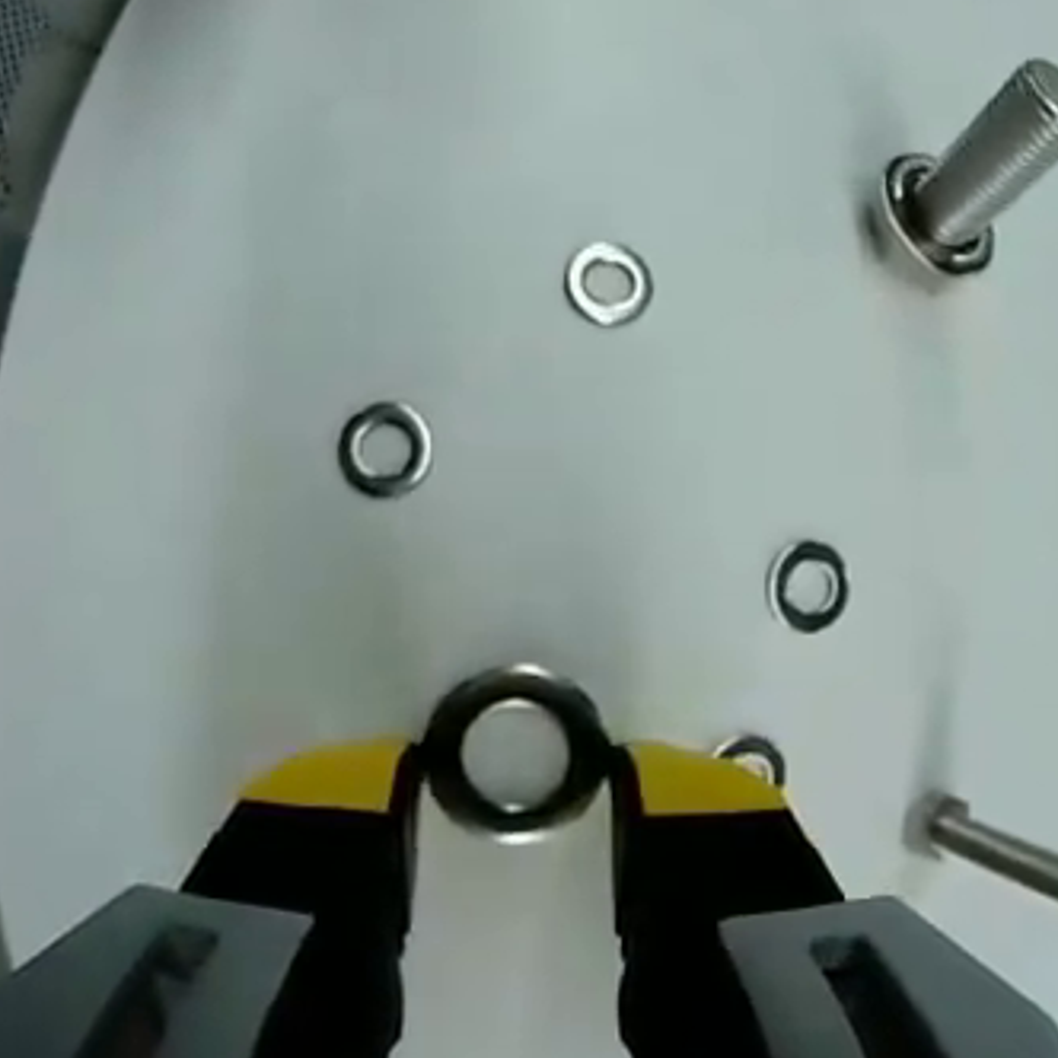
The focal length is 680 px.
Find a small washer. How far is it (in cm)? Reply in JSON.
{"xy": [600, 256], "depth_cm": 14.4}
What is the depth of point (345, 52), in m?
0.160
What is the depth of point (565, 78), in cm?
15.6
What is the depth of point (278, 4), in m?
0.166
